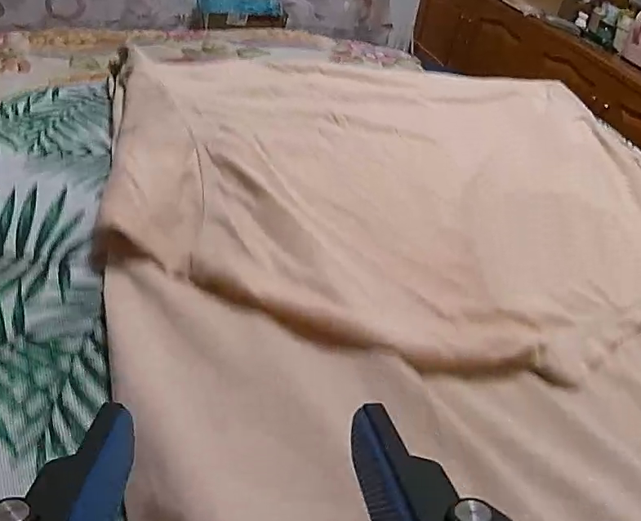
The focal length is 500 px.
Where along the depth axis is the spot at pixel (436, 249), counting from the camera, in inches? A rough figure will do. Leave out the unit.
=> 10
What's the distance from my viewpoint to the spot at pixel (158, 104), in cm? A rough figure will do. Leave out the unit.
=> 28
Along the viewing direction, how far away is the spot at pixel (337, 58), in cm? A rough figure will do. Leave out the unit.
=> 133
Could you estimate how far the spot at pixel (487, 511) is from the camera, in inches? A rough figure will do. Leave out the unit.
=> 3
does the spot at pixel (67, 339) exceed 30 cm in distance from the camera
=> No.
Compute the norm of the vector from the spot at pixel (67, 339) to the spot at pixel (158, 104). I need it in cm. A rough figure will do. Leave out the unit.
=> 17
